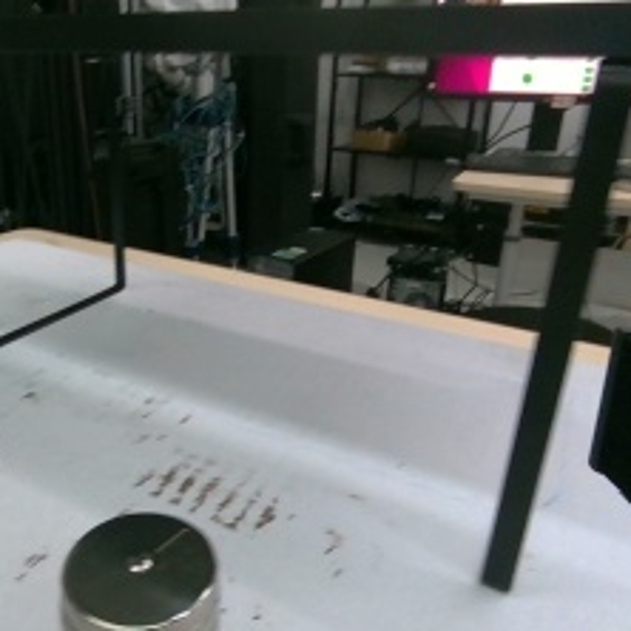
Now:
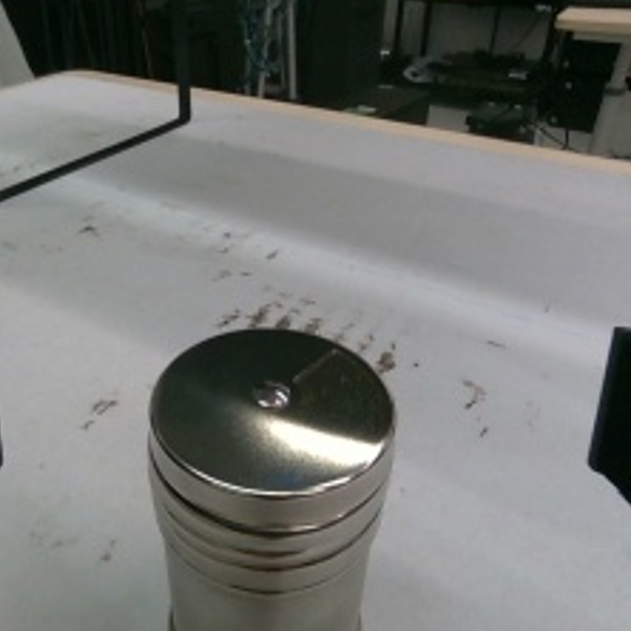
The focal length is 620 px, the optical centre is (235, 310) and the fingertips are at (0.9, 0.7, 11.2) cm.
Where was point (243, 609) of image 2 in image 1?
out of view
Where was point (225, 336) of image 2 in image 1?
[118, 519]
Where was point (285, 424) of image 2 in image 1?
[146, 583]
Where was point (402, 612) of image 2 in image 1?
out of view
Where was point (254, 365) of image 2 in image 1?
[131, 541]
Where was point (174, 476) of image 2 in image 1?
[75, 618]
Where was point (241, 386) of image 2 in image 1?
[121, 556]
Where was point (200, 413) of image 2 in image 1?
[93, 574]
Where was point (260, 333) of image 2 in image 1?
[141, 517]
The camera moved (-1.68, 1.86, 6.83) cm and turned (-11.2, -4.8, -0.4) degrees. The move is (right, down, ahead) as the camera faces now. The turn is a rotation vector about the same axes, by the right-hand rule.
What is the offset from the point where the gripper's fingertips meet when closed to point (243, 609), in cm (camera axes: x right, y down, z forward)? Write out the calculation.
In image 1: out of view, so can't triangulate
Depth by eye ≈ 10.2 cm
Right of the camera = (x - centre x) × depth / focal length = (243 - 235) × 10.2 / 620 = 0.1 cm
Down from the camera = (y - centre y) × depth / focal length = (609 - 310) × 10.2 / 620 = 4.9 cm
From the fingertips = (right, down, depth) - fingertips = (0.1, 4.9, 10.2) - (0.9, 0.7, 11.2) = (-0.8, 4.2, -1.0) cm
Would the fingertips close on that exact spot? no
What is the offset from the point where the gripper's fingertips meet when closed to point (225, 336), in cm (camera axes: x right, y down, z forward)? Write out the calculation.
In image 1: (118, 519)
Lens distortion: small
Without the rotation = (118, 519) rotated by (11.2, 4.8, 0.4) degrees = (174, 389)
Parallax in y = 389 - 336 = 53 px
Pixels from centre = 389 - 310 = 79 px
Depth = (focal length × move down - pixels from centre × move ahead) / parallax = (620 × 1.86 - 79 × 6.83) / 53 = (1153.2 - 539.57) / 53 = 613.63 / 53 = 11.6 cm
Right of the camera = (x - centre x) × depth / focal length = (225 - 235) × 11.6 / 620 = -0.2 cm
Down from the camera = (y - centre y) × depth / focal length = (336 - 310) × 11.6 / 620 = 0.5 cm
From the fingertips = (right, down, depth) - fingertips = (-0.2, 0.5, 11.6) - (0.9, 0.7, 11.2) = (-1.1, -0.2, 0.4) cm
Would the fingertips close on that exact spot? yes
